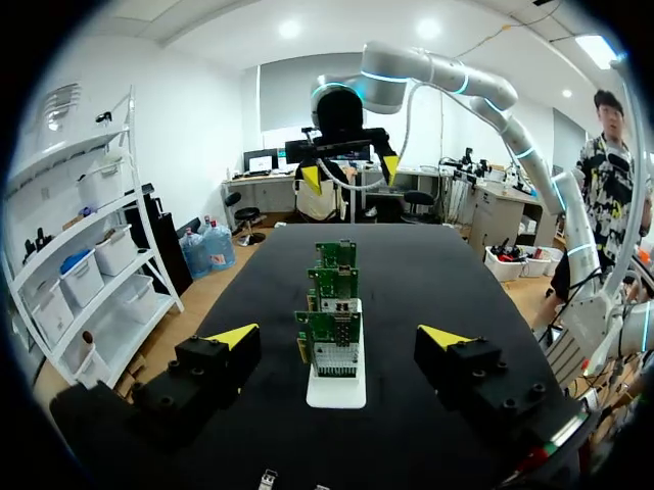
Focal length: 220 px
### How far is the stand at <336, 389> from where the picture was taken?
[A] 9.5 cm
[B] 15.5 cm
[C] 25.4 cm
[C] 25.4 cm

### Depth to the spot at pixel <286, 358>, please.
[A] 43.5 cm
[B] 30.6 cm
[B] 30.6 cm

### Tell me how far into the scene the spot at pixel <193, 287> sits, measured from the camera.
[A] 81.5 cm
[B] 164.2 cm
[B] 164.2 cm

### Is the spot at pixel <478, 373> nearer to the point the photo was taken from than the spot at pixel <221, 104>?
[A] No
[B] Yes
[B] Yes

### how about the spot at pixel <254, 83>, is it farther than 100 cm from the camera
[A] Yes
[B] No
[A] Yes

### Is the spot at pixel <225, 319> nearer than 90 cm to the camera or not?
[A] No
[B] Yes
[B] Yes

